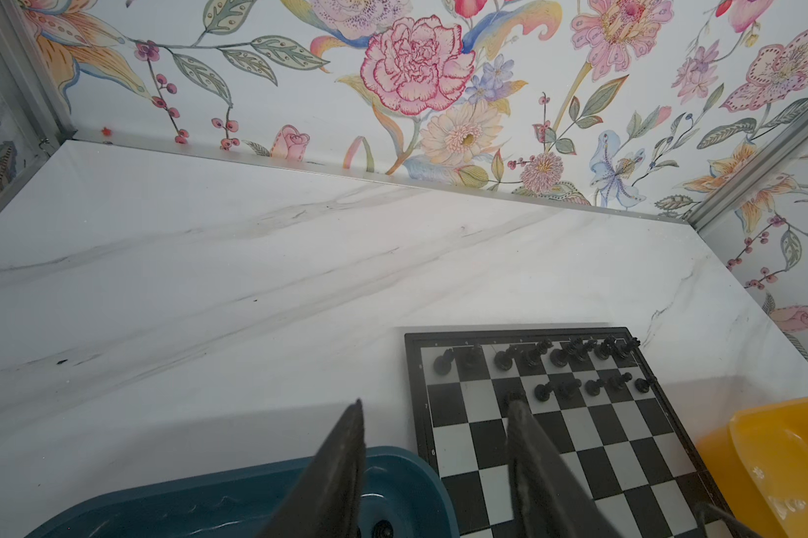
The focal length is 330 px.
With the blue tray at pixel (222, 504) as reference, answer right or left: where is the black pawn at pixel (443, 362) in the image? Answer: Right.
From the camera's view, does the board at pixel (621, 440) sit to the right or to the left of the blue tray at pixel (222, 504)? Answer: Right.
would the black pawn at pixel (443, 362) travel farther from the camera or closer to it on its way to the blue tray at pixel (222, 504)? Answer: Closer.
Okay, so there's the blue tray at pixel (222, 504). Is the board at pixel (621, 440) farther from the camera than that, or closer? Answer: Farther.
